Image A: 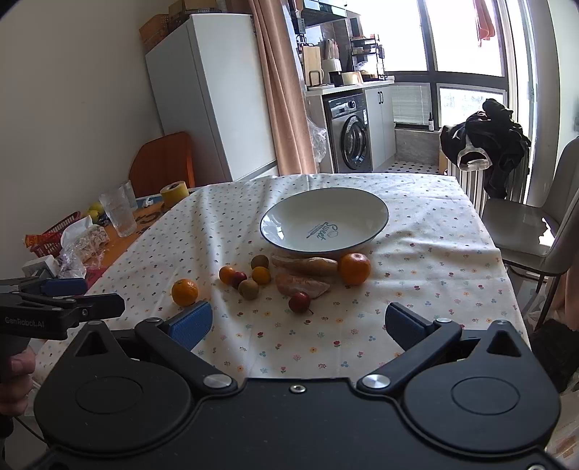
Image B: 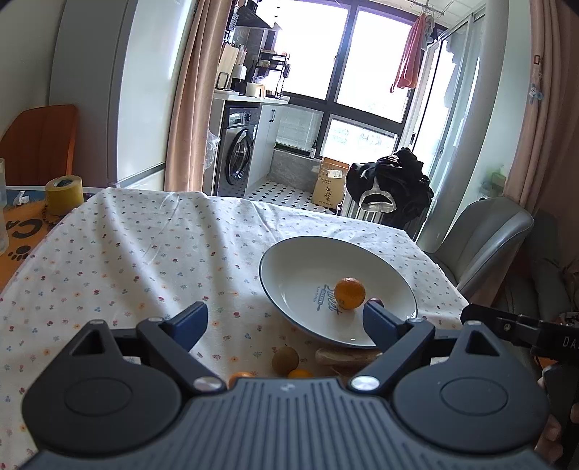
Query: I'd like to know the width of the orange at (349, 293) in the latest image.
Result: Roughly 3.9 cm
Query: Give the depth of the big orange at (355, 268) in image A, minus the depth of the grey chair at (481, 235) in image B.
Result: -66.1 cm
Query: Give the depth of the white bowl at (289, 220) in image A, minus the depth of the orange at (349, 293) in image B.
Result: 16.3 cm
